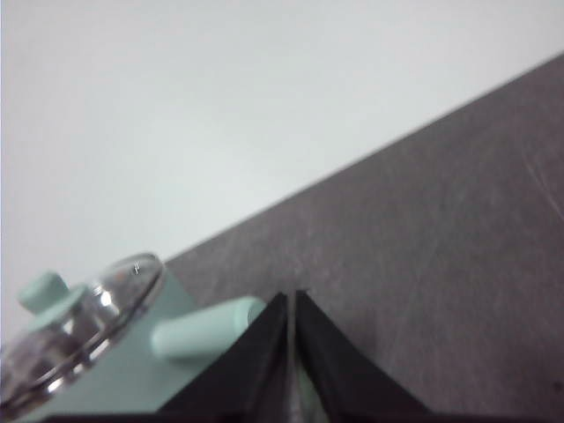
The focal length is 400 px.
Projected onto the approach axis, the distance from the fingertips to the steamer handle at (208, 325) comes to 99mm.
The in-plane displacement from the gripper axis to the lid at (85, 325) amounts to 147mm left and 108mm down.
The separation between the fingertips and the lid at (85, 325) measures 225mm.
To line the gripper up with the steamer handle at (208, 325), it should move 51mm left and 83mm down.
